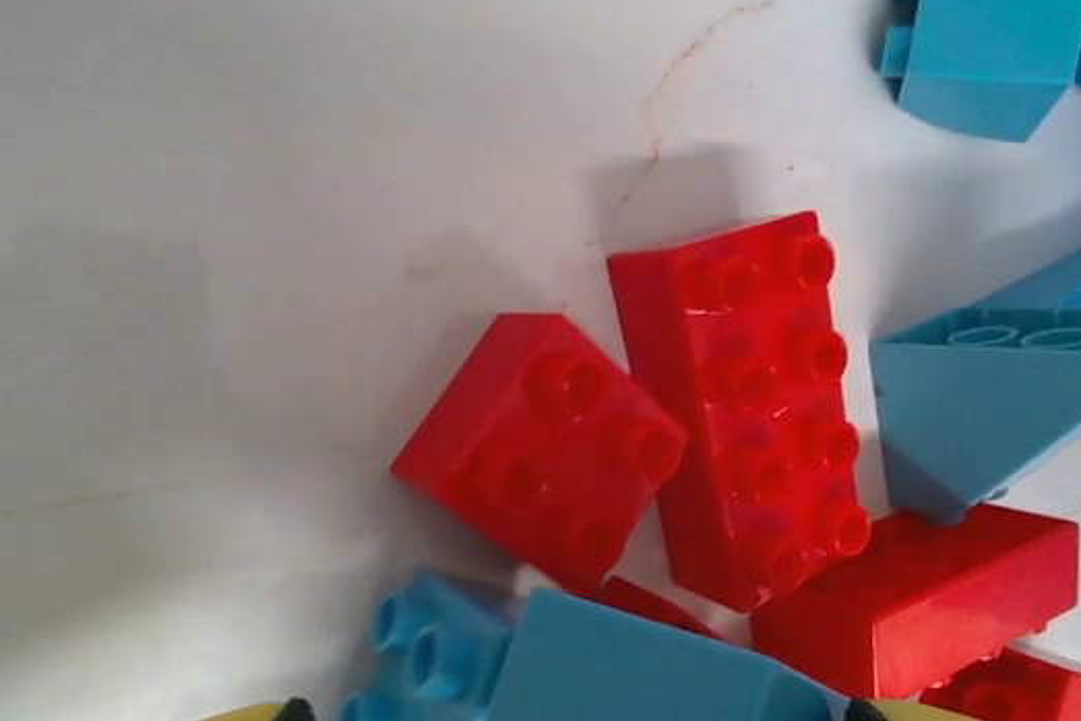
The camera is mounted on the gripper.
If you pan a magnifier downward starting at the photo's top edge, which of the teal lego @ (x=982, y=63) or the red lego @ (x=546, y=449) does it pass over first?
the teal lego

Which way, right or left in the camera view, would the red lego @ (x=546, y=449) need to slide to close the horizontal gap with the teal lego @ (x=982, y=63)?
right

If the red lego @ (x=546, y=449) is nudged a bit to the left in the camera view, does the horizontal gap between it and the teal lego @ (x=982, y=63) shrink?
no

